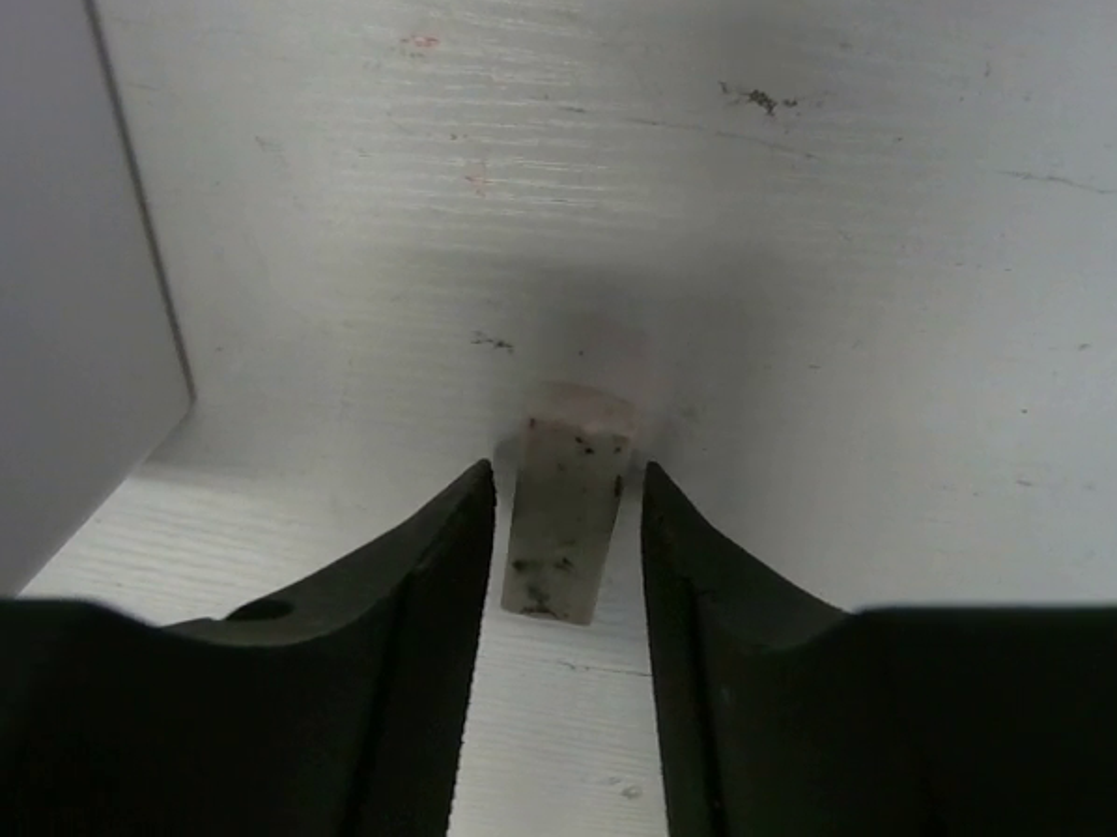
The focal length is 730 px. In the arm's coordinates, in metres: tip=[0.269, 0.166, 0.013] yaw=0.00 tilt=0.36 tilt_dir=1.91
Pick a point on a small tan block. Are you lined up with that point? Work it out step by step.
Small tan block: pixel (566, 520)
Where the gripper would land: (567, 481)
Gap right in the image ≈ 0.001 m
Gap up in the image ≈ -0.002 m
Image right, in the arm's axes = (cos(yaw), sin(yaw)) = (cos(0.00), sin(0.00)) = (1.000, 0.000)
Image up, in the arm's axes = (-sin(yaw), cos(yaw)) = (0.000, 1.000)
Move = gap right × image right + gap up × image up = 0.001 × (1.000, 0.000) + (-0.002) × (0.000, 1.000) = (0.001, -0.002) m
New position = tip + move = (0.269, 0.166) + (0.001, -0.002) = (0.270, 0.164) m
Distance to move = √(0.001² + (-0.002)²) = 0.002 m
Lined up (within 0.02 m)? 0.002 < 0.02, so yes
